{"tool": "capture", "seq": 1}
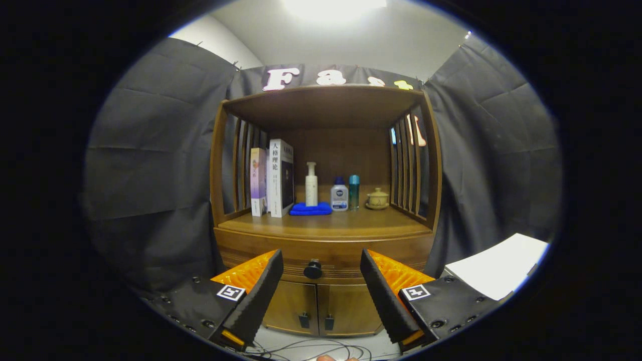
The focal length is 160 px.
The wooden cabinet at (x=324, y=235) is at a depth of 13 inches.
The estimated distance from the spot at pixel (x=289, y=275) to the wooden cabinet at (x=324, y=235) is 6 inches.
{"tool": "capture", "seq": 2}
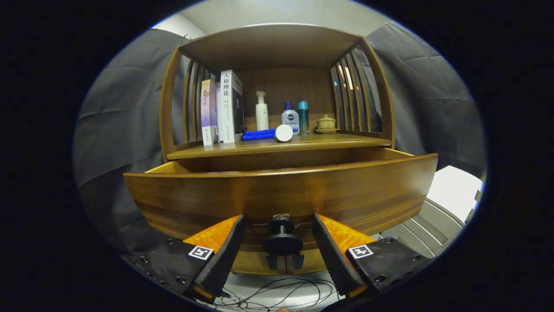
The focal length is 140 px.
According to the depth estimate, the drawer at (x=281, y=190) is 5 inches from the camera.
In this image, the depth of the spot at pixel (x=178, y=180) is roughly 5 inches.
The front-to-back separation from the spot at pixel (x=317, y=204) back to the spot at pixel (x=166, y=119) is 4 inches.
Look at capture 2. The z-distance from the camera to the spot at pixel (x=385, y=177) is 5 inches.
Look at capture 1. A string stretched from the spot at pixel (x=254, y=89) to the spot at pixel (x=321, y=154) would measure 40 inches.
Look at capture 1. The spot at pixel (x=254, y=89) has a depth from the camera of 40 inches.
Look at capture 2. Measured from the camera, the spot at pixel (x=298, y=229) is 6 inches away.
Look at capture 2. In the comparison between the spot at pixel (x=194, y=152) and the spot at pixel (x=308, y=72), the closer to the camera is the spot at pixel (x=194, y=152).
